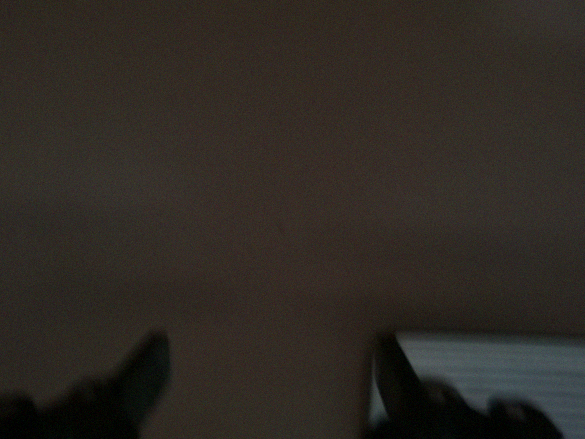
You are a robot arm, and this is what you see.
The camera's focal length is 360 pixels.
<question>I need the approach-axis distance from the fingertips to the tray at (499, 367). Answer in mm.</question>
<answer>around 164 millimeters</answer>
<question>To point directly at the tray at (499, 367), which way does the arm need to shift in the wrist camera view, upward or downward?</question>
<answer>down</answer>
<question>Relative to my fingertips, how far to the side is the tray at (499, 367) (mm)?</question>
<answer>197 millimeters right</answer>
